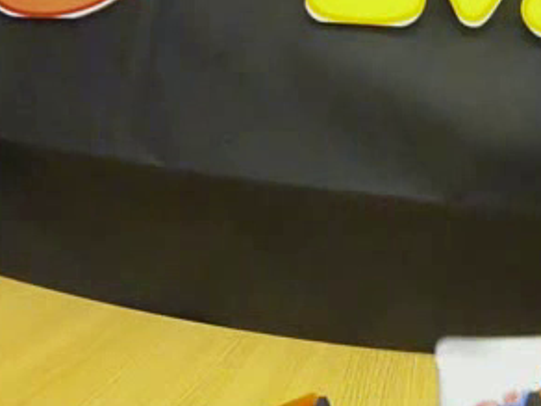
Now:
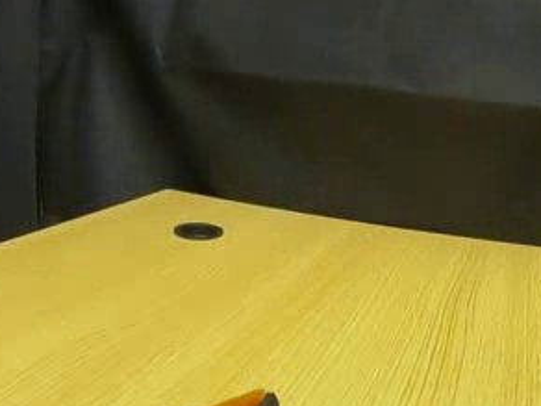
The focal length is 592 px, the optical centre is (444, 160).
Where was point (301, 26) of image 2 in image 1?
[50, 84]
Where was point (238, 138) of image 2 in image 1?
out of view
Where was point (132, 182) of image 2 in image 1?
out of view
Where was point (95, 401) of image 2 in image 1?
out of view
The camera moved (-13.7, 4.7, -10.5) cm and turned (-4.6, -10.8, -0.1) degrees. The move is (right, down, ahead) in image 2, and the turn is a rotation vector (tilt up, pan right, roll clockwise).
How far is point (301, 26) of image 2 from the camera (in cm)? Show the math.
In image 1: (50, 84)
Lens distortion: too large to triangulate
Depth by eye ≈ 68.3 cm
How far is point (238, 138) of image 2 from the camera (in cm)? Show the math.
In image 1: out of view, so can't triangulate
Depth by eye ≈ 72.1 cm
